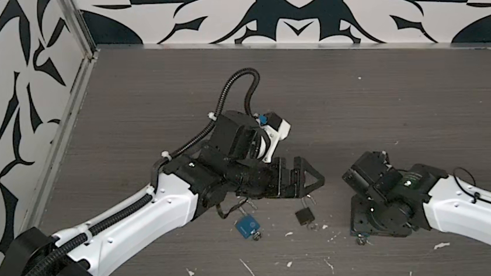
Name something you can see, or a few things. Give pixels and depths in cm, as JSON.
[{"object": "black padlock", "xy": [305, 215], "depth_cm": 92.6}, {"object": "blue padlock", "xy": [247, 226], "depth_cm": 90.3}]
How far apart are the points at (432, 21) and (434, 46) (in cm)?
9.0
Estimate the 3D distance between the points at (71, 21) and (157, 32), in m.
0.223
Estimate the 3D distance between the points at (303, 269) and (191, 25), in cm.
71.2
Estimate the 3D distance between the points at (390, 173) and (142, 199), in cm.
36.7
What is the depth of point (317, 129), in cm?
107.7
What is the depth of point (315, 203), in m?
0.945
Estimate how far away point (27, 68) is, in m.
0.999
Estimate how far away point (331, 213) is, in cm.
93.2
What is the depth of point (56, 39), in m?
1.135
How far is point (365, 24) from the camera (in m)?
1.238
